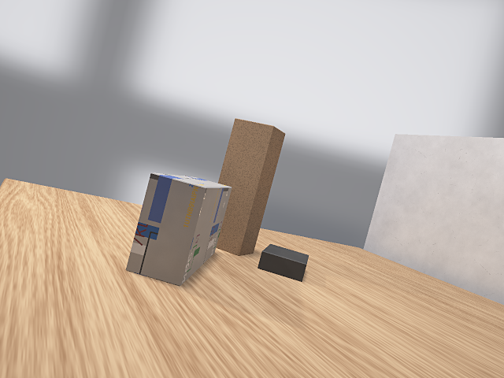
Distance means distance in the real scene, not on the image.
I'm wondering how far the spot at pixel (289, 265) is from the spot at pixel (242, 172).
5.5 inches
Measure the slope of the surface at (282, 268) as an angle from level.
90°
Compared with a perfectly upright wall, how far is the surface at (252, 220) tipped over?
1°
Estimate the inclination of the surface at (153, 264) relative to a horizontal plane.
90°
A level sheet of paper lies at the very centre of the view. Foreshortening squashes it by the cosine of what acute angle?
88°
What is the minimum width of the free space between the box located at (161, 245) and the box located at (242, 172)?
1.3 inches
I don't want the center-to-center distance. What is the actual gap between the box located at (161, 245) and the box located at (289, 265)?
2.3 inches
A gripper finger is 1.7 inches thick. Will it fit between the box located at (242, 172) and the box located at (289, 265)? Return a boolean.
False
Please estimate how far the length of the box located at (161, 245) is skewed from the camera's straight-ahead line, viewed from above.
4°
